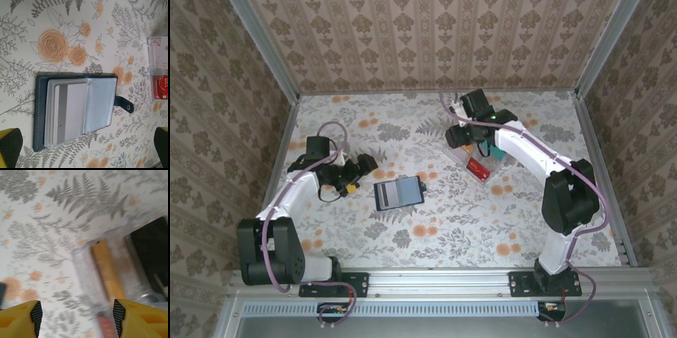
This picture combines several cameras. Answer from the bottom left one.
Distance of the tan-orange card seen at (106, 271) from the lens, in inches? Roughly is fine. Answer in a sentence.
Answer:
Judging by eye, the tan-orange card seen at (106, 271) is 7 inches from the camera.
Along the viewing direction, how far away is pixel (109, 180), in inches? Roughly is fine. Answer in a sentence.
Answer:
Relative to the camera, pixel (109, 180) sits at a depth of 11 inches.
From where this photo was taken, how far away is pixel (13, 222), in inches? Roughly is fine. Tell me briefly.
Answer:
Looking through the camera, pixel (13, 222) is about 10 inches away.
Estimate how far from the lens pixel (83, 200) is. Measure in inches. Roughly is fine. Tell me briefly.
Answer:
The depth of pixel (83, 200) is 10 inches.
Give me the range from the camera to pixel (143, 311). Measure in inches. Roughly is fine. Answer in a sentence.
Answer:
From the viewpoint of this photo, pixel (143, 311) is 3 inches away.
Length of the straight line joining the tan-orange card seen at (106, 271) and pixel (109, 180), in inches? Roughly is fine. Answer in a sentence.
Answer:
From the tan-orange card seen at (106, 271) to pixel (109, 180) it is 7 inches.
What's the camera depth reading for pixel (147, 209), in inches? Roughly is fine. Tell me briefly.
Answer:
The distance between the lens and pixel (147, 209) is 10 inches.
Does the gap between the lens and pixel (53, 195) exceed 19 inches? (yes/no)
Answer:
no
